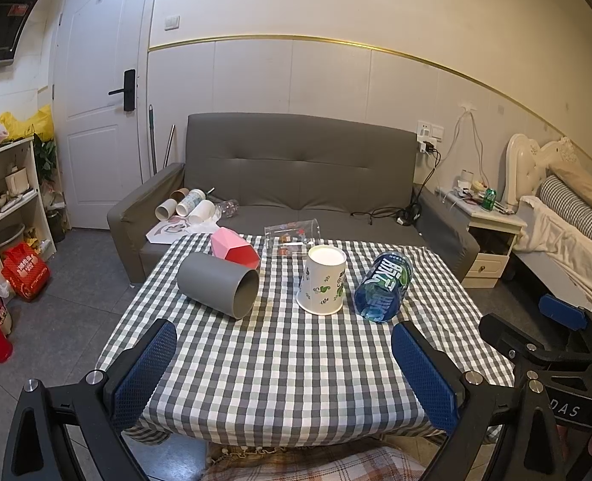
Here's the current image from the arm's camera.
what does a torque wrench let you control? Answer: It lets you tighten a fastener to a set torque.
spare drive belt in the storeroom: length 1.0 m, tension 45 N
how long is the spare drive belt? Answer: The spare drive belt is 1.0 m long.
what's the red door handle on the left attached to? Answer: The handle is black, on a white door.
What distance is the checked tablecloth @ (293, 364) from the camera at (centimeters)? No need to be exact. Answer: approximately 29 centimetres
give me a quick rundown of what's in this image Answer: Two black grippers with blue pads reach toward a checked-cloth table holding a grey cylinder, a white patterned cup and a blue-green bottle, with a sofa behind.
